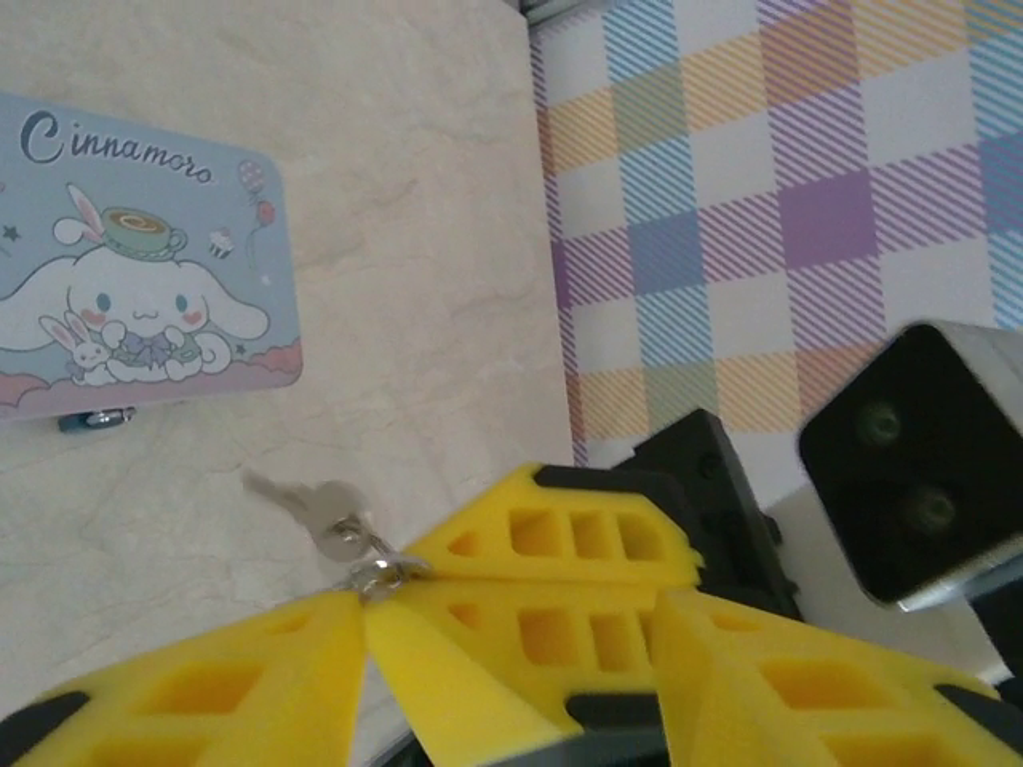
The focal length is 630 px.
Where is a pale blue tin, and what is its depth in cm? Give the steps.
Location: (144, 256)
Opposite edges: (151, 128), (151, 401)
Apparent size = 401 - 128 = 273 px
Actual size ≈ 12.8 cm
Distance = focal length * actual size / apparent size = 630 * 12.8 / 273 = 29.5 cm
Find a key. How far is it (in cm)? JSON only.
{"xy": [312, 504], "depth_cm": 44.1}
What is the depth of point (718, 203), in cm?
71.4
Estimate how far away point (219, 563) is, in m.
0.38
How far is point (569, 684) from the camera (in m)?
0.10
